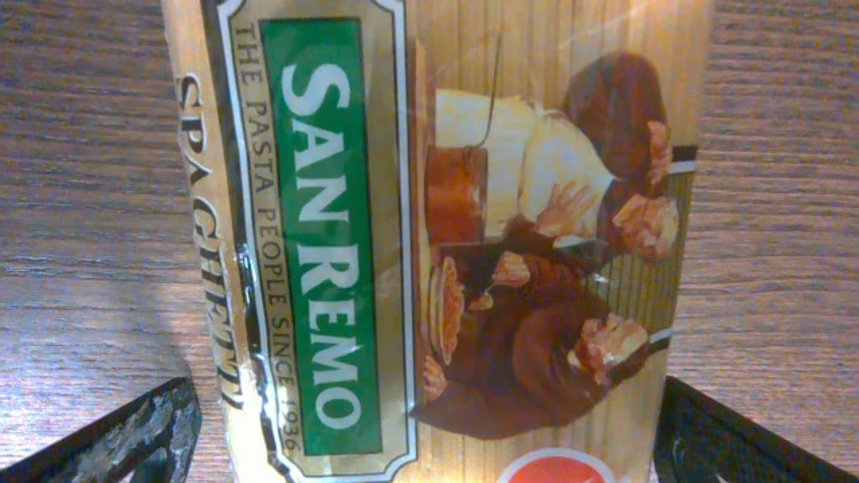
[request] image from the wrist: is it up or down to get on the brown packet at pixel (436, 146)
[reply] up
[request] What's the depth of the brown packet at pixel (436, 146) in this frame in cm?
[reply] 5.9cm
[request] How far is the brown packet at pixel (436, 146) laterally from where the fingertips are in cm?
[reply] 0.2cm right
